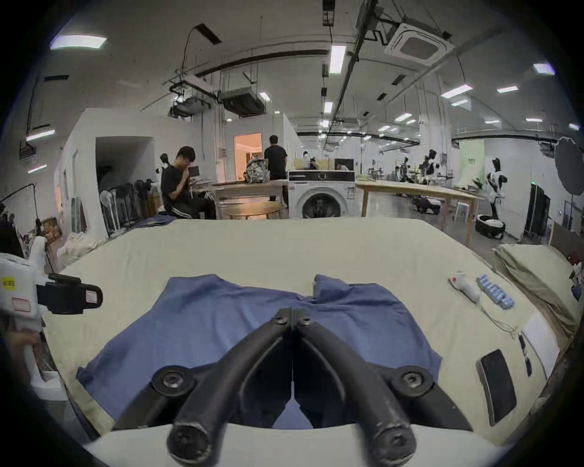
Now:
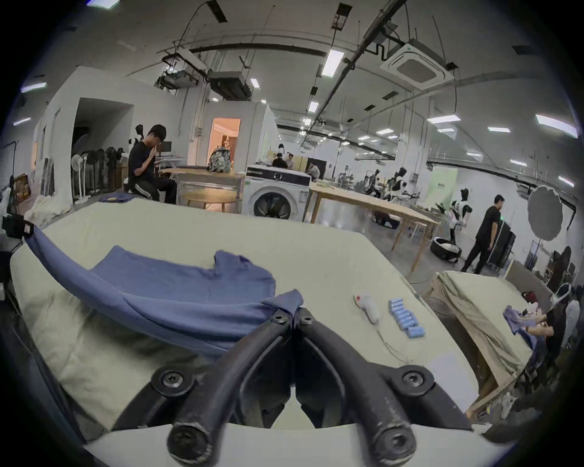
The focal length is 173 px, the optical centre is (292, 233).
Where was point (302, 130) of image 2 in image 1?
[321, 134]
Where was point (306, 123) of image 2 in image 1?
[324, 125]
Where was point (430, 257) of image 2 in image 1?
[477, 237]
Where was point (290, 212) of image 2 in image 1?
[341, 212]
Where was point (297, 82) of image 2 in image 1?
[306, 87]
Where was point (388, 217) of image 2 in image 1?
[429, 203]
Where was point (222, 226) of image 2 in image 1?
[283, 231]
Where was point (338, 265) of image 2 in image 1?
[419, 252]
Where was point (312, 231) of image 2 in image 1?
[376, 224]
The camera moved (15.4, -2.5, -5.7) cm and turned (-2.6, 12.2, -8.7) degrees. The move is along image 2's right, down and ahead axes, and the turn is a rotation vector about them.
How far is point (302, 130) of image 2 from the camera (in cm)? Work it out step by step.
In image 1: (321, 134)
Lens distortion: too large to triangulate
Estimated depth ≈ 728.4 cm
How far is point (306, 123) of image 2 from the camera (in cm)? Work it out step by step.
In image 1: (324, 125)
Lens distortion: too large to triangulate
Estimated depth ≈ 728.3 cm
